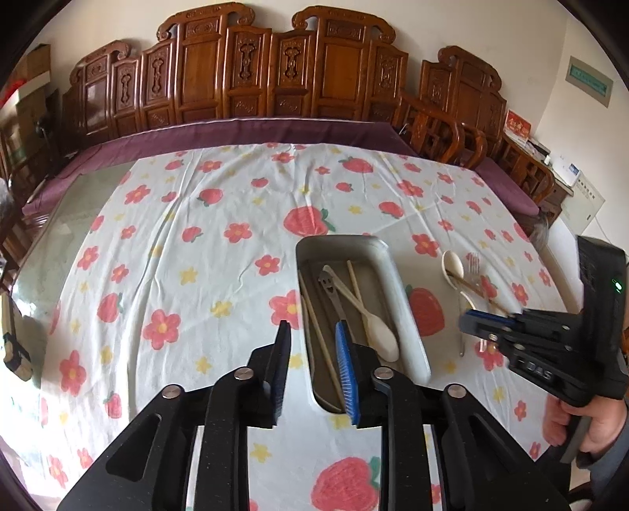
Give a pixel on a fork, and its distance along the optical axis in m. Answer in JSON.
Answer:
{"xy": [476, 267], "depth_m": 0.379}

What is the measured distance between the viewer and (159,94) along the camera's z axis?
80.6cm

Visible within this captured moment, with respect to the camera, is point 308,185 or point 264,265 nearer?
point 264,265

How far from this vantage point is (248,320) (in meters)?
0.279

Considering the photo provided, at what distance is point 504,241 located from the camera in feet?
1.468

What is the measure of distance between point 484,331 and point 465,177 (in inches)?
26.02

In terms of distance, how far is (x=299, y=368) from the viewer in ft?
0.826

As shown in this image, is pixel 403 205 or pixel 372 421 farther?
pixel 403 205

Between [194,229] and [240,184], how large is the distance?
139mm

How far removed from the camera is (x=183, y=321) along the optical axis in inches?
10.44

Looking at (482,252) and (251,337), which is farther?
(482,252)

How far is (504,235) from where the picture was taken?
1.521ft

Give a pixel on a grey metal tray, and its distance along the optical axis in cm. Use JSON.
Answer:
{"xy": [397, 291], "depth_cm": 27.7}

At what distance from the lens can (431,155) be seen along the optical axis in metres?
0.824

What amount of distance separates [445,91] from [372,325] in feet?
4.692

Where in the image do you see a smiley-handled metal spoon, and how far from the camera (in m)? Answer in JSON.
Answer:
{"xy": [330, 291], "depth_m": 0.313}

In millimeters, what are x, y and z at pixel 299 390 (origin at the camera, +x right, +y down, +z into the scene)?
(-16, 132, 237)

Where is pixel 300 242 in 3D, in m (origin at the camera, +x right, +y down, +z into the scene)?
(-0.016, -0.030, 0.291)

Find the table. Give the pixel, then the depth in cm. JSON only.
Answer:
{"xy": [242, 190], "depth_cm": 43.0}

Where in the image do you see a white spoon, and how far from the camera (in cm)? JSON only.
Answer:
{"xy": [377, 330], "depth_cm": 27.0}

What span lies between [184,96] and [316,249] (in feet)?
3.891

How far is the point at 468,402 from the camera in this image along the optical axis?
5.7cm
